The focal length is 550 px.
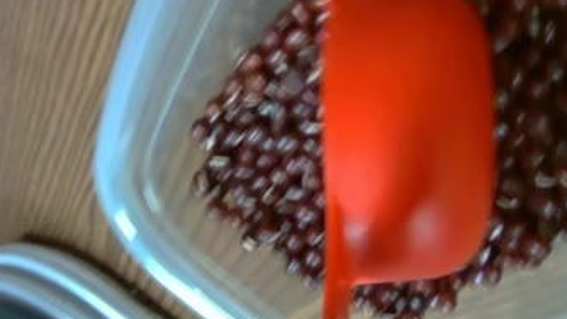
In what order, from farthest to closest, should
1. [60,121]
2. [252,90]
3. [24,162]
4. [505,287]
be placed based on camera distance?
[24,162]
[60,121]
[505,287]
[252,90]

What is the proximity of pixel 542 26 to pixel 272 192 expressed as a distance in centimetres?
8.9

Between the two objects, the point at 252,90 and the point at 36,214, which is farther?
the point at 36,214

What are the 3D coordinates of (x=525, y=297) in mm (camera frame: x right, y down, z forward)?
(95, 54, 202)

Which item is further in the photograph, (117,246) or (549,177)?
(117,246)

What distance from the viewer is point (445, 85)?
87mm

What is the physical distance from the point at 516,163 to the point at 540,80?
22 mm

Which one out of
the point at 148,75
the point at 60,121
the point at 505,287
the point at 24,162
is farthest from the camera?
the point at 24,162

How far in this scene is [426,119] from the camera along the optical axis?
0.086 meters

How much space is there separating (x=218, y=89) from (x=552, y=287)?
14.1cm

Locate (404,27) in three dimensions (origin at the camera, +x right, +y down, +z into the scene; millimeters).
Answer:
(20, -22, 90)

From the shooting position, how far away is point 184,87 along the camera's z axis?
0.449 ft

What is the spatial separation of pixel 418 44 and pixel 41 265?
31.7cm

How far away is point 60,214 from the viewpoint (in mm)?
342

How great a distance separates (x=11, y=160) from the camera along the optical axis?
0.331m

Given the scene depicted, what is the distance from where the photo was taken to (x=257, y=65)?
0.149m

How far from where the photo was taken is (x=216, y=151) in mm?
167

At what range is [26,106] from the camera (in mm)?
291

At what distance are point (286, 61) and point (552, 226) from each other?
0.079 m

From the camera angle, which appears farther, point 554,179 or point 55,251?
point 55,251

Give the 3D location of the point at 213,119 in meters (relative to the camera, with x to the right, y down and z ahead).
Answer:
(-0.019, -0.011, 0.160)

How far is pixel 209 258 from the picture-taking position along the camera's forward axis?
0.545 ft
